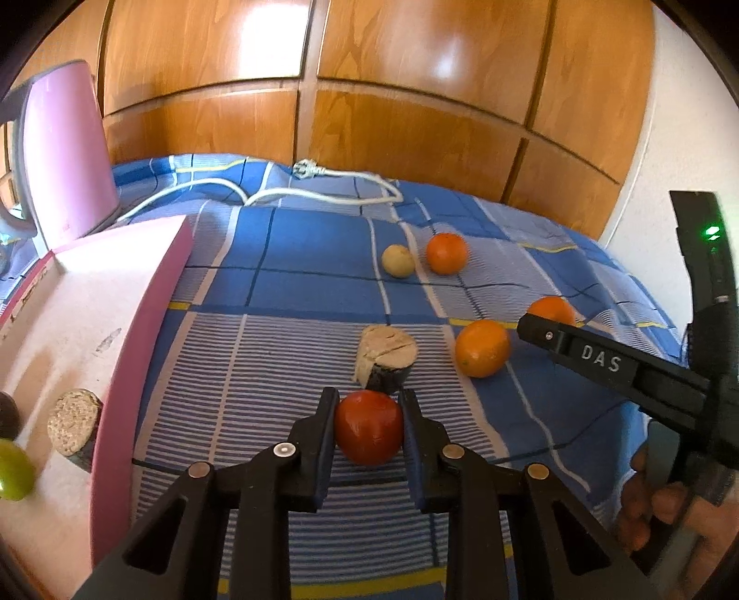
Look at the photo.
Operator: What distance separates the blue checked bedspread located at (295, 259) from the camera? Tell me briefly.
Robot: Estimated at 8.9 inches.
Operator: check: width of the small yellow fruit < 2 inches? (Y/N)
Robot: Y
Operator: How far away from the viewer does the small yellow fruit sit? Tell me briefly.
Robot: Roughly 8.8 inches from the viewpoint.
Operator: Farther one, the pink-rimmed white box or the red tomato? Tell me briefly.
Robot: Looks like the pink-rimmed white box.
